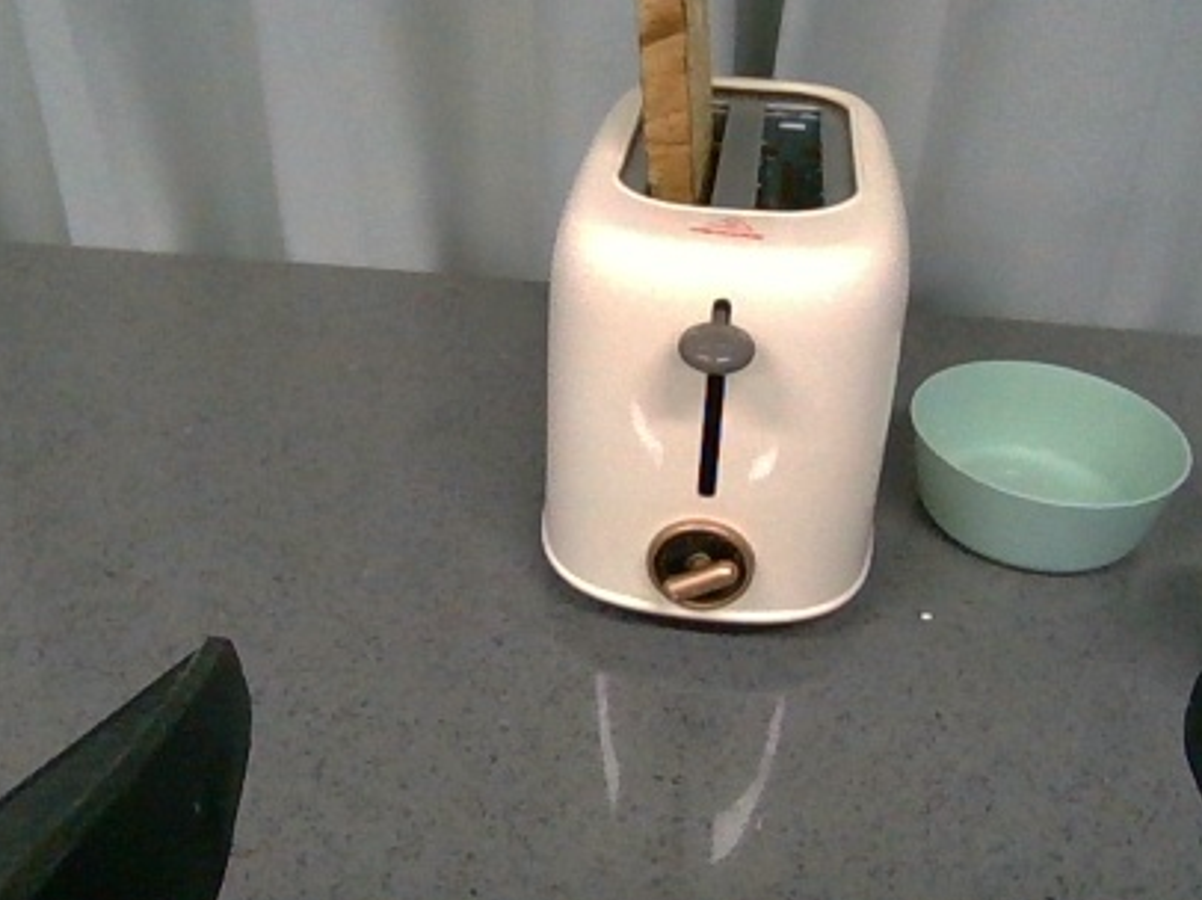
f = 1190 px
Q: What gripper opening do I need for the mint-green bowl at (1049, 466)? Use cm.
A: 11.7
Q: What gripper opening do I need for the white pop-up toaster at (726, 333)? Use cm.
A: 12.0
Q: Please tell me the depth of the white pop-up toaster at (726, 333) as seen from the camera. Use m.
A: 0.370
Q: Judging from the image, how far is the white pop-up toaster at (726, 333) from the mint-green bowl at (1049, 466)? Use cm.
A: 26.9
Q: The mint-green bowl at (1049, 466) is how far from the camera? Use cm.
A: 56.8
